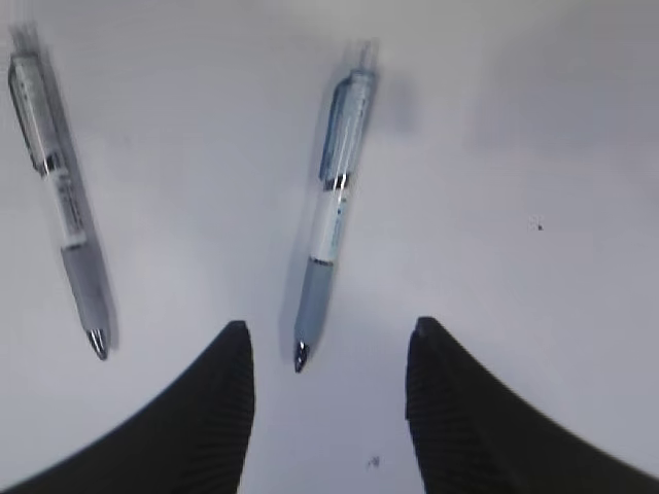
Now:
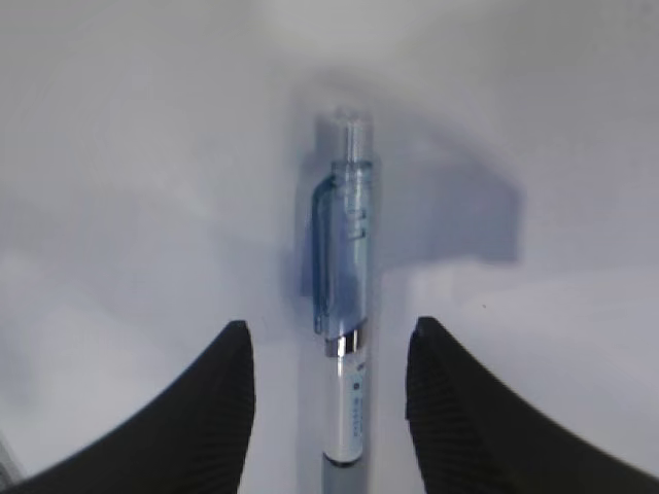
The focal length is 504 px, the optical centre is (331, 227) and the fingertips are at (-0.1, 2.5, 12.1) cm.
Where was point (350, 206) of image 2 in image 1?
[358, 95]
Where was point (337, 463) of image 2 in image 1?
[316, 261]
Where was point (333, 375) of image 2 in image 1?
[325, 201]
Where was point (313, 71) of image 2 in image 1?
out of view
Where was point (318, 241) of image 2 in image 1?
[333, 117]
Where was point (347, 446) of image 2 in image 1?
[326, 250]
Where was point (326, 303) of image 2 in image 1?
[330, 159]
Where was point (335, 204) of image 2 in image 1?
[349, 93]
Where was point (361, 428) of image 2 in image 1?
[337, 241]
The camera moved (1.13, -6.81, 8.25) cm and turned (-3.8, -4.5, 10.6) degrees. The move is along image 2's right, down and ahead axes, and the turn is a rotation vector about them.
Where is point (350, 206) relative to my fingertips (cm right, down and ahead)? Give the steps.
Same point in image 1: (358, 95)
Lens distortion: small
With the camera's turn undone = (358, 95) rotated by (3.8, 4.5, -10.6) degrees = (370, 51)
Parallax in y = 51 - 206 = -155 px
Pixels from centre = 51 - 227 = -176 px
Depth = (focal length × move down - pixels from centre × move ahead) / parallax = (504 × (-6.81) - (-176) × 8.25) / (-155) = (-3432.24 - (-1452)) / (-155) = -1980.24 / (-155) = 12.8 cm
Right of the camera = (x - centre x) × depth / focal length = (350 - 331) × 12.8 / 504 = 0.5 cm
Down from the camera = (y - centre y) × depth / focal length = (206 - 227) × 12.8 / 504 = -0.5 cm
Offset = (right, down, depth) - fingertips = (0.5, -0.5, 12.8) - (-0.1, 2.5, 12.1) = (0.6, -3.0, 0.7) cm
Is that point where the fingertips would close? no
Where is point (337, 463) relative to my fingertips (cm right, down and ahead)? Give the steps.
Same point in image 1: (316, 261)
Lens distortion: small
With the camera's turn undone = (316, 261) rotated by (3.8, 4.5, -10.6) degrees = (359, 226)
Parallax in y = 226 - 463 = -237 px
Pixels from centre = 226 - 227 = -1 px
Depth = (focal length × move down - pixels from centre × move ahead) / parallax = (504 × (-6.81) - (-1) × 8.25) / (-237) = (-3432.24 - (-8.25)) / (-237) = -3423.99 / (-237) = 14.4 cm
Right of the camera = (x - centre x) × depth / focal length = (337 - 331) × 14.4 / 504 = 0.2 cm
Down from the camera = (y - centre y) × depth / focal length = (463 - 227) × 14.4 / 504 = 6.7 cm
Offset = (right, down, depth) - fingertips = (0.2, 6.7, 14.4) - (-0.1, 2.5, 12.1) = (0.3, 4.2, 2.3) cm
Is that point where the fingertips would close? no
